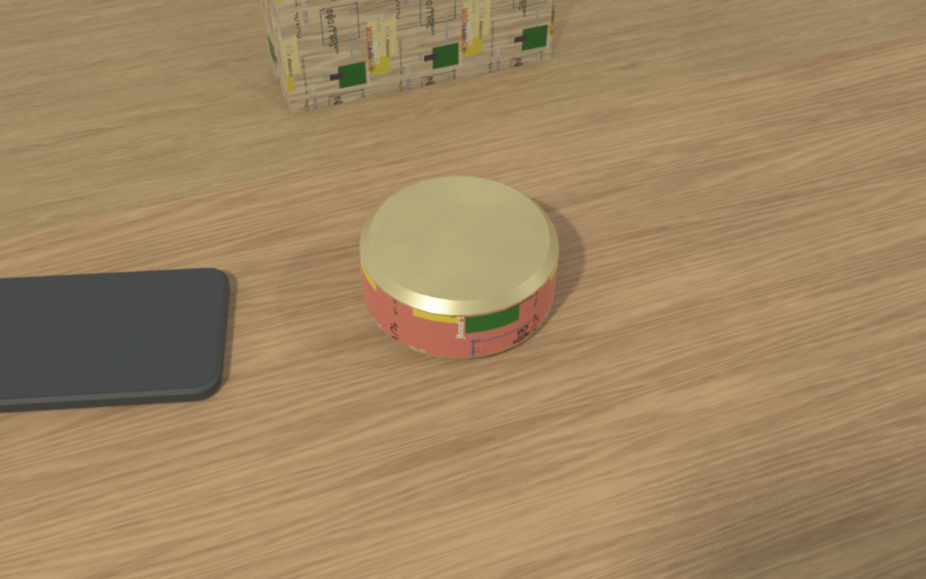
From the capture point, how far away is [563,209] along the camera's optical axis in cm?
51.3

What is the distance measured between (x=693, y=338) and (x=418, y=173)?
6.42 inches

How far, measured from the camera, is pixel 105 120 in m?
1.704

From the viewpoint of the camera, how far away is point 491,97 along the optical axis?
1759mm

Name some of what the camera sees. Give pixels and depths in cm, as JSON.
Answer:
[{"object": "can", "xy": [459, 266], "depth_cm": 43.6}]

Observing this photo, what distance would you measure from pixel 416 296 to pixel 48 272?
0.178m

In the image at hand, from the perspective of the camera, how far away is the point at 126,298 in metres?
0.458

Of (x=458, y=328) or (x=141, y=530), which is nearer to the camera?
(x=141, y=530)

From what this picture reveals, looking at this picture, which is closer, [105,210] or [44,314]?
[44,314]

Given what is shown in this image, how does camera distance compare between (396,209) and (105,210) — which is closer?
(396,209)

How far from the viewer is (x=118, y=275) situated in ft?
1.534

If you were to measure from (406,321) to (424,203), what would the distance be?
0.059 meters

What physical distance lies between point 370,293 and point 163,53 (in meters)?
1.527

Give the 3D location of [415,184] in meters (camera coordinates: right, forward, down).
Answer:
(-0.021, 0.471, -0.047)

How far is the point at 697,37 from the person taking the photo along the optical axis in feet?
6.203

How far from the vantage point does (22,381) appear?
426mm

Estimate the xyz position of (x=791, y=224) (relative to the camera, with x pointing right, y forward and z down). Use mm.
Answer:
(158, 508, -31)

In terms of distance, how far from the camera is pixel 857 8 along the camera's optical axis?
1.964 meters
